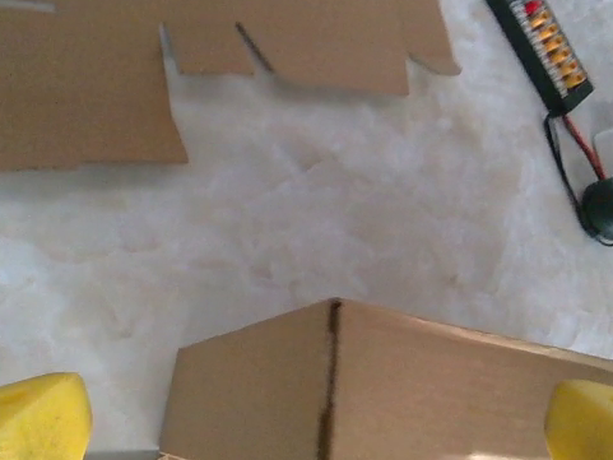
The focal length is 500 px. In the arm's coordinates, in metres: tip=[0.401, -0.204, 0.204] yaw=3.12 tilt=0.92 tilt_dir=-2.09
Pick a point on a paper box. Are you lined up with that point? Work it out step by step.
Paper box: at (329, 394)
Spot straight below the gripper: (113, 391)
Error right in the picture ≈ 0.025 m
Error up in the picture ≈ 0.001 m
Picture right, in the arm's axes = (cos(yaw), sin(yaw)) = (cos(3.12), sin(3.12)) = (-1.000, 0.022)
Picture up, in the arm's axes = (-sin(yaw), cos(yaw)) = (-0.022, -1.000)
Move = error right × picture right + error up × picture up = 0.025 × (-1.000, 0.022) + 0.001 × (-0.022, -1.000) = (-0.025, 0.000) m
Goal = tip + move = (0.401, -0.204) + (-0.025, 0.000) = (0.376, -0.204) m
Distance to move = √((-0.025)² + 0.000²) = 0.025 m
Lined up (within 0.02 m)? 0.025 ≥ 0.02, so no
